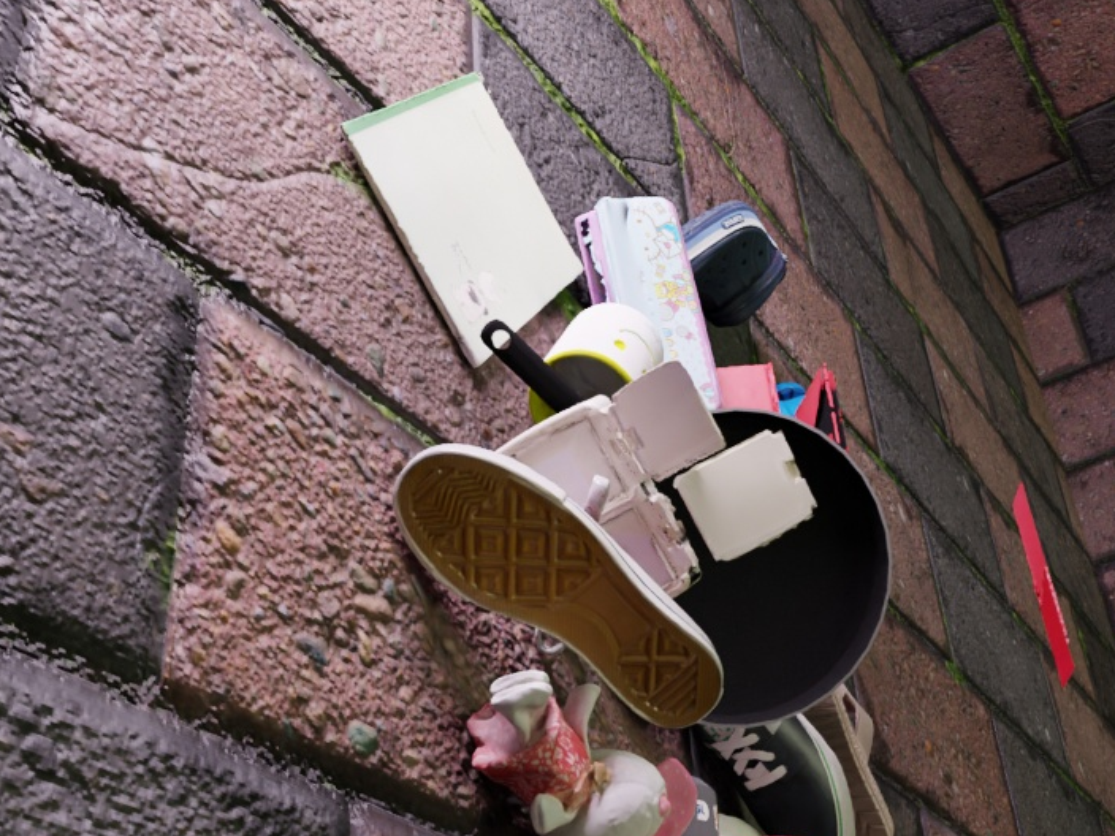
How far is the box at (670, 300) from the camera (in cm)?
120.1
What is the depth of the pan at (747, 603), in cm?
102.1
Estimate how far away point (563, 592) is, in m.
0.850
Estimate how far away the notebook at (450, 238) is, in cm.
107.9
